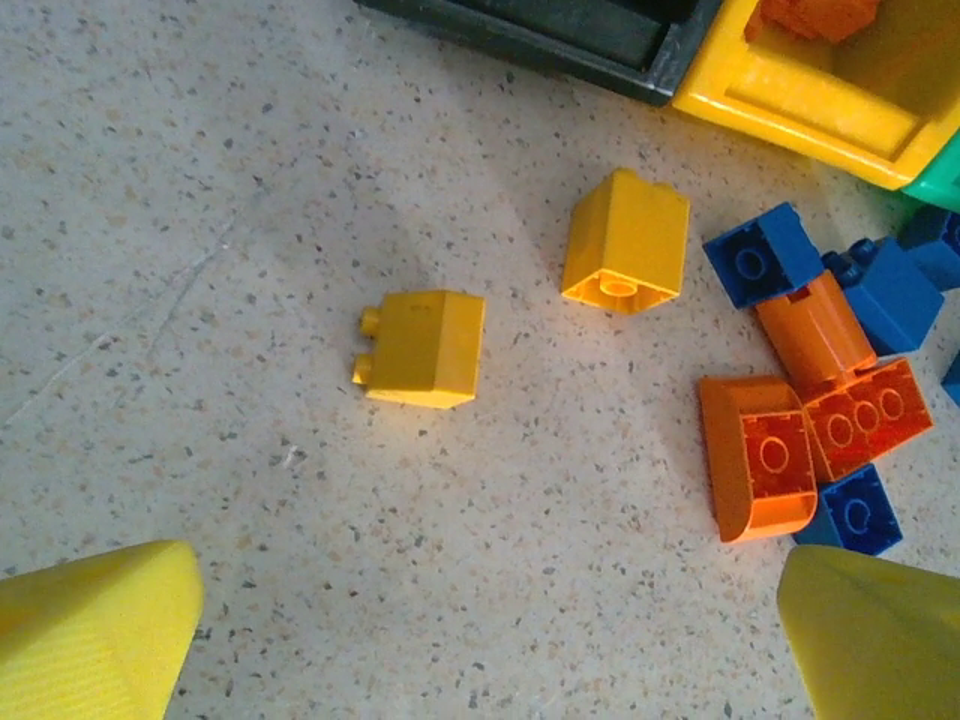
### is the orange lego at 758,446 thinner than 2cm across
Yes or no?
No

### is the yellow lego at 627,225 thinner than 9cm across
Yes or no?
Yes

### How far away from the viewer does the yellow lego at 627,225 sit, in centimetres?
Around 19.9cm

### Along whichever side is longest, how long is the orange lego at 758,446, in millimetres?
Around 58mm

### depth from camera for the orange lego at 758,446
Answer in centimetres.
Around 21.4cm

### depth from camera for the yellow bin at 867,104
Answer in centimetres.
Around 22.9cm

